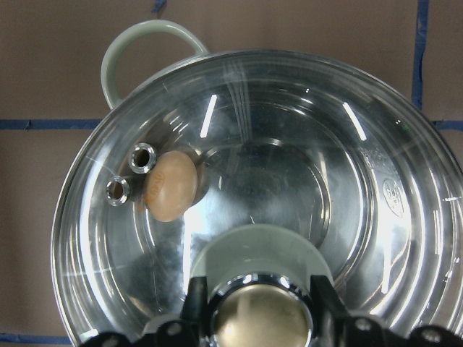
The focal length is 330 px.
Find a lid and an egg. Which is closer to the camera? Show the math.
Lid: pixel (299, 144), depth ~ 28.3 cm
Egg: pixel (171, 186), depth ~ 25.6 cm
Compare the depths: 25.6 < 28.3
Answer: egg
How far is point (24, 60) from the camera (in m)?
0.325
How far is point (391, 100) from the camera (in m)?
0.191
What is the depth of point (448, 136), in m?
0.319
